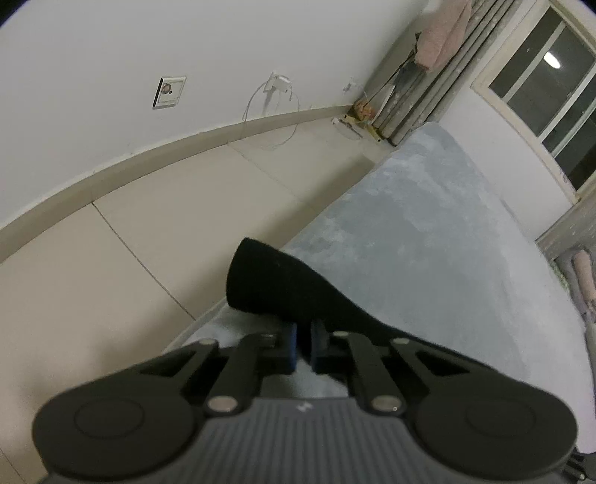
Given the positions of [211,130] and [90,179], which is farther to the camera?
[211,130]

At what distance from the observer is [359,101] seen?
6.337 ft

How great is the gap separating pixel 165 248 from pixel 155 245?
0.092 ft

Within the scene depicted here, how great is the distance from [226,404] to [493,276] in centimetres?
51.3

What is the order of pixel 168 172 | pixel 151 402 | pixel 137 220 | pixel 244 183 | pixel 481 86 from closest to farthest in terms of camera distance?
1. pixel 151 402
2. pixel 137 220
3. pixel 168 172
4. pixel 244 183
5. pixel 481 86

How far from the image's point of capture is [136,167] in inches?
27.07

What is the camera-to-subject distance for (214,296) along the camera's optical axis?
665mm

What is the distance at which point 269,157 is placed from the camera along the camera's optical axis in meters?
1.120

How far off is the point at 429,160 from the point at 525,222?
2173mm

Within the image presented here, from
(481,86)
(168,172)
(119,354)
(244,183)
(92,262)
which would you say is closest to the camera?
(119,354)

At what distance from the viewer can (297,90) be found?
1.153 m

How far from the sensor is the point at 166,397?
6.0 cm

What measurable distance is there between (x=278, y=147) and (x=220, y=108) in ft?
1.316

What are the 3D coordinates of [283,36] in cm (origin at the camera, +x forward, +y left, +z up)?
(76.8, 7.3, 80.1)

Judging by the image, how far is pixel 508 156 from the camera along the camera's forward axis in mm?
1768

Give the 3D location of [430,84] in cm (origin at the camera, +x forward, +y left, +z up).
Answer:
(167.5, -97.8, 133.7)

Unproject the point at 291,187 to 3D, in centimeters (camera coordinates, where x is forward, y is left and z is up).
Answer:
(106.9, 4.8, 27.8)

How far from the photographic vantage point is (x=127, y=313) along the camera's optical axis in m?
0.522

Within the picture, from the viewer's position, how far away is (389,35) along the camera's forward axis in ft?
4.573

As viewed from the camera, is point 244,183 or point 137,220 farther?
point 244,183

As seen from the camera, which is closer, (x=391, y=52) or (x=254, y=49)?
(x=254, y=49)

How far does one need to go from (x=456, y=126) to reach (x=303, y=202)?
176.2cm
